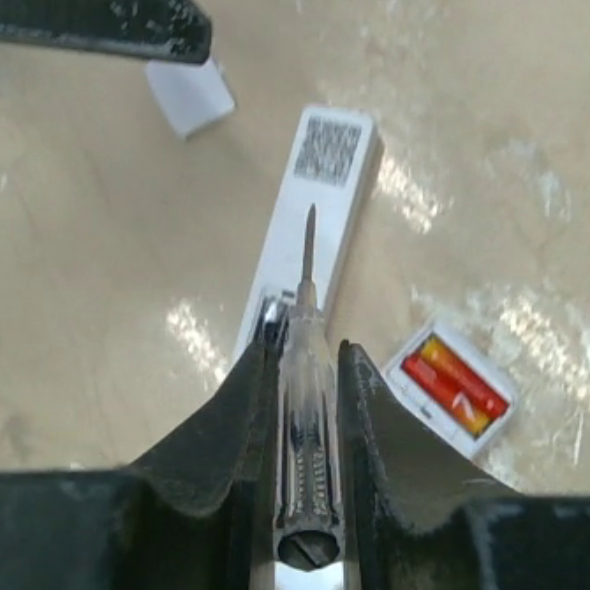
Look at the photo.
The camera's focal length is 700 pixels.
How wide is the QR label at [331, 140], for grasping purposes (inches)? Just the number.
1
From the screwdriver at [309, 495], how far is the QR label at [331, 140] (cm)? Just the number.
23
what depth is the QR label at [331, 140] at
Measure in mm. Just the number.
317
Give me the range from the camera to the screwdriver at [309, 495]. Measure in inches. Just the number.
4
